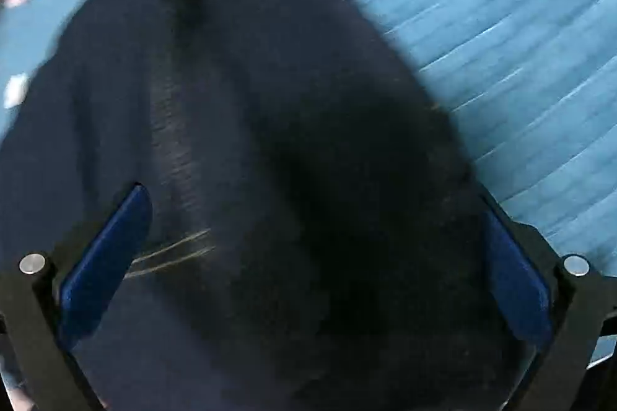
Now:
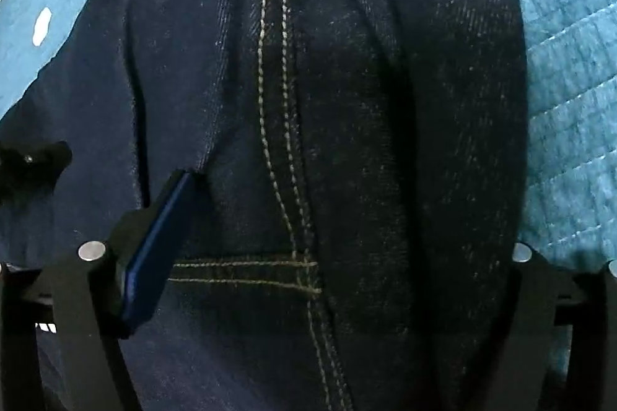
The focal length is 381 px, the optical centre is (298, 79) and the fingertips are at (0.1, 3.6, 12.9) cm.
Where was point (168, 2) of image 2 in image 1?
[102, 73]
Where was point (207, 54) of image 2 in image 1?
[127, 110]
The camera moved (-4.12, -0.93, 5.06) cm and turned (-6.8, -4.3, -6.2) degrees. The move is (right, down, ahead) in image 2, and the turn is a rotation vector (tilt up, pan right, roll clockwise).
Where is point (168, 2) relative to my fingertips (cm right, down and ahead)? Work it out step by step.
Same point in image 1: (102, 73)
Lens distortion: too large to triangulate
Estimated depth: about 15.3 cm
Right of the camera: about -5.5 cm
Down from the camera: about -3.3 cm
From the fingertips = (right, down, depth) - fingertips = (-5.5, -3.3, 15.3) - (0.1, 3.6, 12.9) = (-5.6, -6.9, 2.4) cm
Is that point where the fingertips would close? no
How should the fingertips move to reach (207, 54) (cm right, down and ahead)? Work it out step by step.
Same point in image 1: (127, 110)
Lens distortion: too large to triangulate
Estimated depth: about 12.8 cm
Right of the camera = (x - centre x) * depth / focal length = (207 - 298) * 12.8 / 381 = -3.1 cm
Down from the camera = (y - centre y) * depth / focal length = (54 - 79) * 12.8 / 381 = -0.8 cm
From the fingertips = (right, down, depth) - fingertips = (-3.1, -0.8, 12.8) - (0.1, 3.6, 12.9) = (-3.2, -4.4, -0.1) cm
Is that point where the fingertips would close? no
